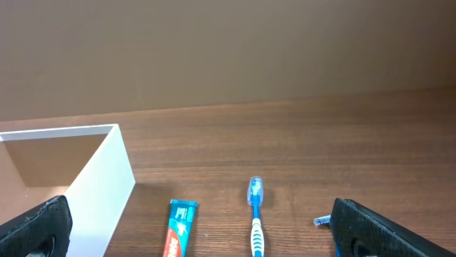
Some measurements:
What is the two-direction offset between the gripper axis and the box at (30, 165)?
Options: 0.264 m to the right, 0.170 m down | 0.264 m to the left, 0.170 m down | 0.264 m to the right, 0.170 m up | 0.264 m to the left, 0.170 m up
0.264 m to the left, 0.170 m down
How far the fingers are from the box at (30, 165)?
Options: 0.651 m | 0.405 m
0.405 m
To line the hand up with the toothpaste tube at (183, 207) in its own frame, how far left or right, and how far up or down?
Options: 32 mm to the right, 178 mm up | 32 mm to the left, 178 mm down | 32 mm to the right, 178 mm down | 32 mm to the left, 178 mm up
32 mm to the left, 178 mm down
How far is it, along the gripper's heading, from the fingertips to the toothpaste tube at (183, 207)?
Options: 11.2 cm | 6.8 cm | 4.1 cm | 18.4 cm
18.4 cm
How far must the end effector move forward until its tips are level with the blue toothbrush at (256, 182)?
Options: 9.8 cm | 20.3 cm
20.3 cm
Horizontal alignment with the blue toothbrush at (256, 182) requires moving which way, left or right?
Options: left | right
right
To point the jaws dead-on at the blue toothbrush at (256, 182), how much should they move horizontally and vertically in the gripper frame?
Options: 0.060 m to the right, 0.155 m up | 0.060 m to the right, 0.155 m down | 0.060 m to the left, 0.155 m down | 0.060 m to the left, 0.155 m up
0.060 m to the right, 0.155 m down
